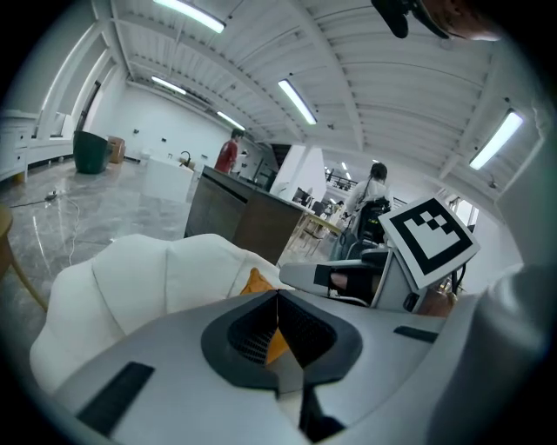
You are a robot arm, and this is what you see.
Is it the spot at x=224, y=149 or the spot at x=318, y=204 that's closer to the camera?
=> spot at x=224, y=149
Guess how far the spot at x=177, y=180 is from the lens. Give it in m. Leave out the unit.
=> 1.80
Camera distance of the spot at x=312, y=268 (m)? Leave out the unit.
=> 0.13
